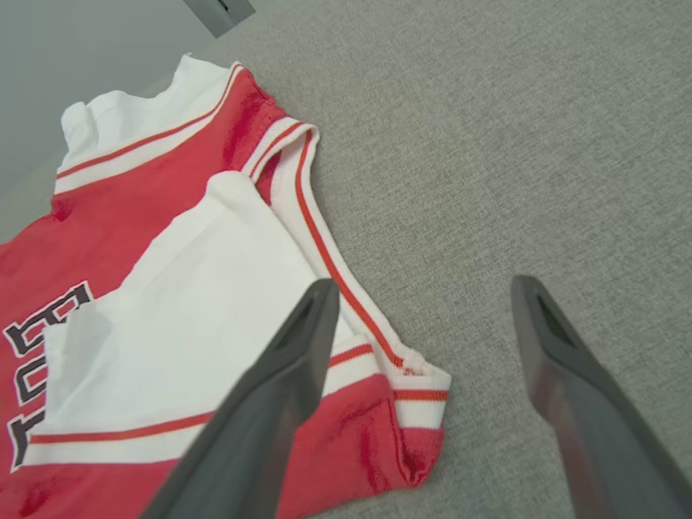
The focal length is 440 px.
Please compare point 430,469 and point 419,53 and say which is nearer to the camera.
point 430,469

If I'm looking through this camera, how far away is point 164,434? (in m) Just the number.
0.179

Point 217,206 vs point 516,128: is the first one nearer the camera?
no

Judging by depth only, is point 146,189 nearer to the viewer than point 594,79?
no

